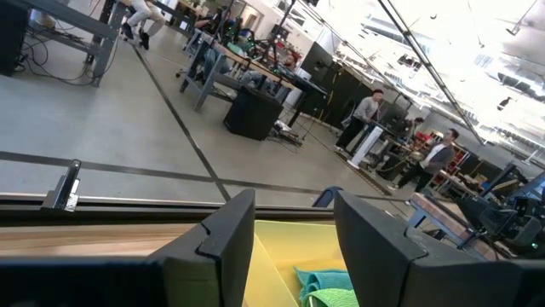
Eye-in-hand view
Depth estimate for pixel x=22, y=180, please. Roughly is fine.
It's about 4 feet away.
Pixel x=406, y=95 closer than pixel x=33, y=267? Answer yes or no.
no
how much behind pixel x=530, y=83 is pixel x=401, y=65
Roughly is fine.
Around 3 feet, I think.
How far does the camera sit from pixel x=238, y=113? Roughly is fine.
It's roughly 10 feet from the lens.
